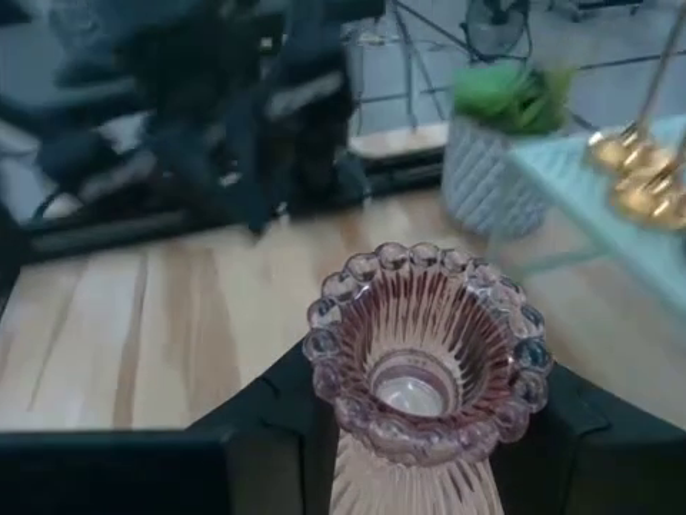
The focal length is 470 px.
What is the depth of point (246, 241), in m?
0.549
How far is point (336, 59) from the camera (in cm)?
28.0
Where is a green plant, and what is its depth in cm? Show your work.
Pixel: (510, 95)
Endpoints: (453, 92), (565, 104)
Apparent size = sqrt((565 - 453)^2 + (104 - 92)^2) = 113 px
True size ≈ 11.7 cm
Depth = focal length * true size / apparent size = 470 * 11.7 / 113 = 48.7 cm
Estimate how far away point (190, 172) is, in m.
0.260
